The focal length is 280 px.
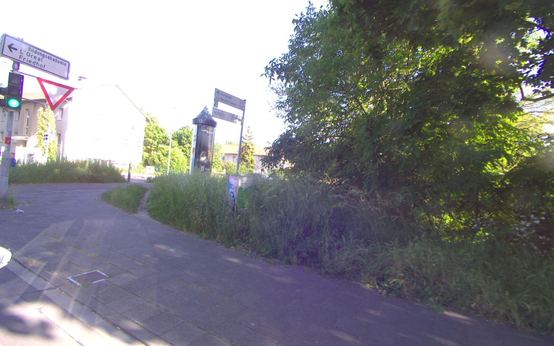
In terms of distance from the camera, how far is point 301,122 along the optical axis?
1001 centimetres

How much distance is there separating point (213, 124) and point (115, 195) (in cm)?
1219

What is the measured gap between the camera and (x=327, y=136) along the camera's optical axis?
411 inches

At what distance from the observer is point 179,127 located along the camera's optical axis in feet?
140

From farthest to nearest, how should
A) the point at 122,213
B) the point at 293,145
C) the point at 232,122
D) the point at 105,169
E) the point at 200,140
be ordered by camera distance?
the point at 200,140
the point at 105,169
the point at 293,145
the point at 122,213
the point at 232,122

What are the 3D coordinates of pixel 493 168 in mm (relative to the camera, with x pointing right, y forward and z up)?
(4120, 5445, 226)

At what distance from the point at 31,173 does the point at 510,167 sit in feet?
49.3

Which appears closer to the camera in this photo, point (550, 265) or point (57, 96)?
point (550, 265)

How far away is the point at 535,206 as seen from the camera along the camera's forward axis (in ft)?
18.4

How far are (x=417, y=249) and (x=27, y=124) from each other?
46335 millimetres

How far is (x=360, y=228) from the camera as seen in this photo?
21.9 ft

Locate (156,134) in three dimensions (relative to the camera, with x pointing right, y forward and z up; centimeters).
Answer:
(-2538, 5931, 921)

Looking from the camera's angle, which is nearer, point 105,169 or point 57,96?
point 57,96

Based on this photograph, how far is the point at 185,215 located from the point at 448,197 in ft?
19.2

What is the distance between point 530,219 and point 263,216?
5524 mm

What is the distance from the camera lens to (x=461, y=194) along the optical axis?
591 cm

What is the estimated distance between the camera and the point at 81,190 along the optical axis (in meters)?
9.93

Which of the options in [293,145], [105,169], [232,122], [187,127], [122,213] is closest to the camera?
[232,122]

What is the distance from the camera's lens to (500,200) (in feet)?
21.8

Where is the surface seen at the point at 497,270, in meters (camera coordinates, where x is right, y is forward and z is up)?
(3.35, 4.34, -1.32)

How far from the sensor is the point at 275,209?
6.14m

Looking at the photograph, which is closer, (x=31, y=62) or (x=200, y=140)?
(x=31, y=62)

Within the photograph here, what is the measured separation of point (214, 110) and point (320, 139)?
445cm
